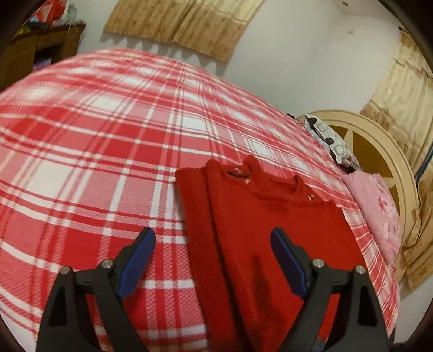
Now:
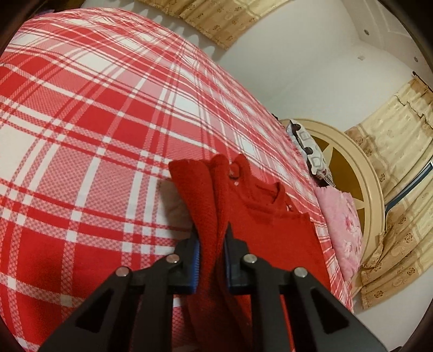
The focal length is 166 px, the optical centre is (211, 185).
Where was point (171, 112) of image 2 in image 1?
[180, 132]
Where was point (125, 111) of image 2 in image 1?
[140, 138]
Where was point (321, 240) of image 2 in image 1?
[354, 226]
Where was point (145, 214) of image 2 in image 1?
[166, 213]
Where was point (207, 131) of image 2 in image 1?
[216, 142]
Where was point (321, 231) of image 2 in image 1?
[354, 217]
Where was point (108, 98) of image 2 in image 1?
[125, 131]
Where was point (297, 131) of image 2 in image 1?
[314, 125]
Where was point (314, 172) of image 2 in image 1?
[339, 161]
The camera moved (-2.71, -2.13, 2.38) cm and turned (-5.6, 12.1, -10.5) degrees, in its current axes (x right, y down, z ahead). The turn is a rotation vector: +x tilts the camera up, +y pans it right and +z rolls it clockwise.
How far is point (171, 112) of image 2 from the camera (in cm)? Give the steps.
Same point in image 1: (180, 132)
Lens distortion: too large to triangulate
Depth: about 20.1 cm
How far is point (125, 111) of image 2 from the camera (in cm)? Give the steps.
Same point in image 1: (140, 138)
Lens distortion: too large to triangulate
Depth: about 14.6 cm
